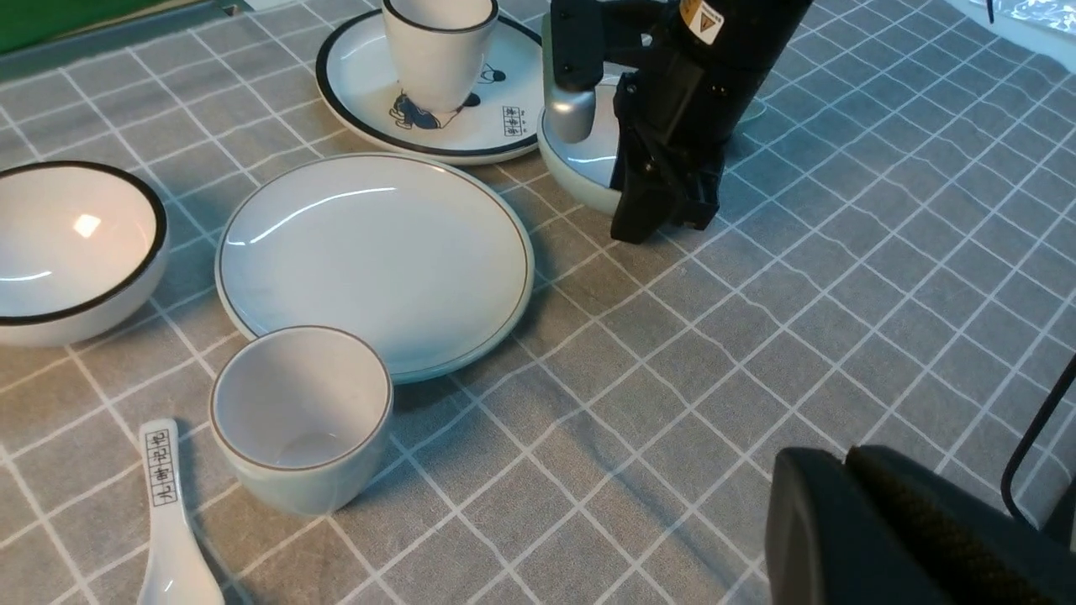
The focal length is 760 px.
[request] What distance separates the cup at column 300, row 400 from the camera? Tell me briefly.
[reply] Along the camera's viewing axis, the cup at column 300, row 400 is 14.2 in out.
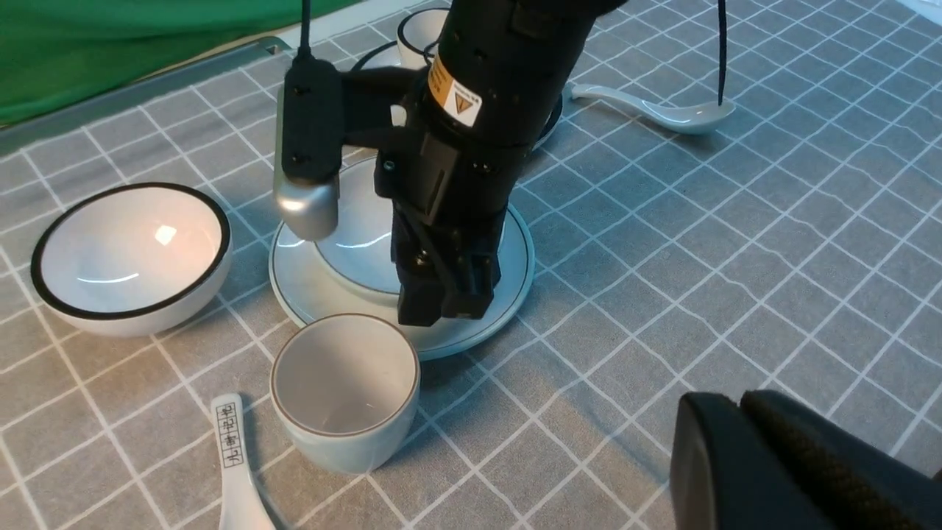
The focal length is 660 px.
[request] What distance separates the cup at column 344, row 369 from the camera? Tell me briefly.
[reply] Along the camera's viewing axis, the cup at column 344, row 369 is 14.1 in out.
